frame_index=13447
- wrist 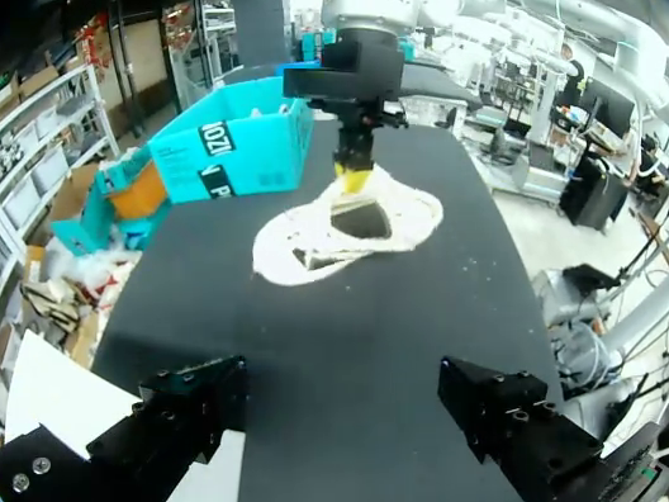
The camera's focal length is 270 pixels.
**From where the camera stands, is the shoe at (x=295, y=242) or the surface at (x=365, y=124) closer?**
surface at (x=365, y=124)

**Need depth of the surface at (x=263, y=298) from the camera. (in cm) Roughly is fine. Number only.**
35

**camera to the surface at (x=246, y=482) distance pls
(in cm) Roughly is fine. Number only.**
19

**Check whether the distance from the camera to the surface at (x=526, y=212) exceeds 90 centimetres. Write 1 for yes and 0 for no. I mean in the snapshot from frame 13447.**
1

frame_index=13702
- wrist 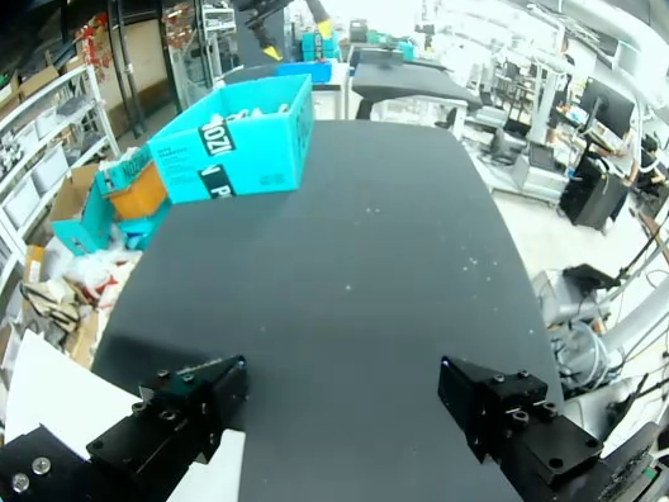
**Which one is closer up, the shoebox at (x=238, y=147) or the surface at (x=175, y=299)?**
surface at (x=175, y=299)

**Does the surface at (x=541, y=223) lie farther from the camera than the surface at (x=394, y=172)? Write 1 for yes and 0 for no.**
1

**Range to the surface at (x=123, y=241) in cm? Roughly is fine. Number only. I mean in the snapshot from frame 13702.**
133

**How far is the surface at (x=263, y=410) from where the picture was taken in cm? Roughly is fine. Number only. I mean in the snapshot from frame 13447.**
25

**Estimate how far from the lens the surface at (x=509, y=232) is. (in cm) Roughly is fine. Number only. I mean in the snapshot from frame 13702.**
42

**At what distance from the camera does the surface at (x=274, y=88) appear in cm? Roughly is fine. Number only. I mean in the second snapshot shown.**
67

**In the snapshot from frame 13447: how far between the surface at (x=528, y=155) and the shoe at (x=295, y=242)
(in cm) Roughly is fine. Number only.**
205

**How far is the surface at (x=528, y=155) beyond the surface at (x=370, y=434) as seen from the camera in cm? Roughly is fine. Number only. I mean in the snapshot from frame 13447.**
129

